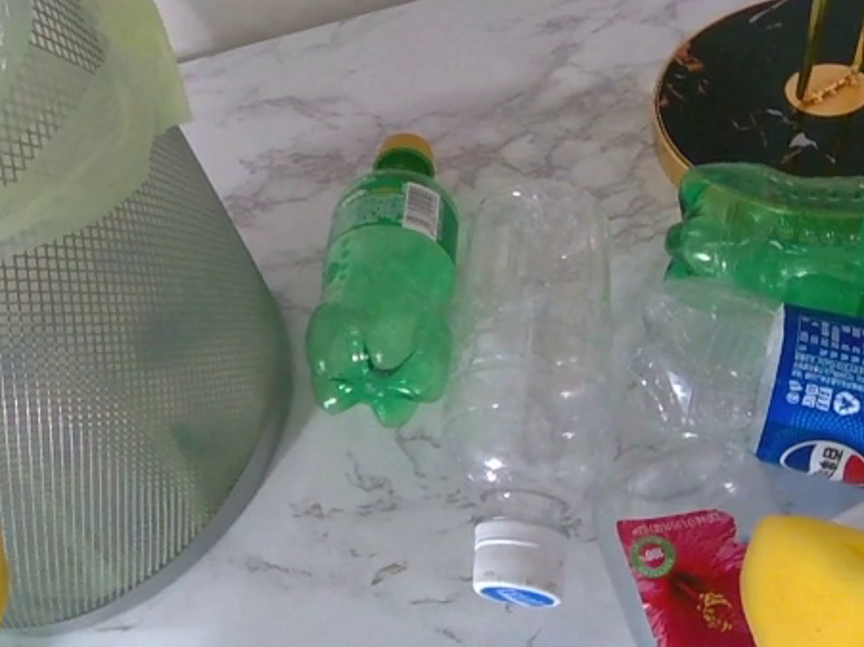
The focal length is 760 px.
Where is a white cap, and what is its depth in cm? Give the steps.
Location: (516, 554)
Edges: (474, 558), (564, 567)
Size in the image = √((564 − 474)² + (567 − 558)²) = 90 px
True size ≈ 2.9 cm
Depth = focal length × true size ÷ size in the image = 760 × 2.9 ÷ 90 = 24.5 cm
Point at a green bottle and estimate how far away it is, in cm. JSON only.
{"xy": [380, 332], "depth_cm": 29.9}
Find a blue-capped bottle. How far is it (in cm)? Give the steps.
Location: (857, 401)
Edges: (799, 470), (832, 314)
Size in the image = √((832 − 799)² + (470 − 314)²) = 159 px
True size ≈ 5.2 cm
Depth = focal length × true size ÷ size in the image = 760 × 5.2 ÷ 159 = 24.9 cm
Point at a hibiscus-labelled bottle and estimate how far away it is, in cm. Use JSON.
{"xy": [673, 538], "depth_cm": 22.6}
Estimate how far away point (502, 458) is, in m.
0.270
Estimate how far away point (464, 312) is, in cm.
32.3
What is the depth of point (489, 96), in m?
0.451
